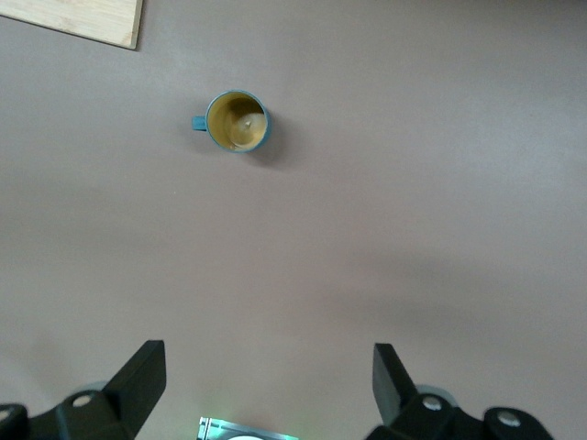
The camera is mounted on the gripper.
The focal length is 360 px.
From what the wrist cam shows, up or down to be dead-on the handle?
Up.
Horizontally speaking, is the handle right of the tool tip?
No.
From the tips of the fingers, how far forward along the approach axis is the handle?
Approximately 13.6 inches.
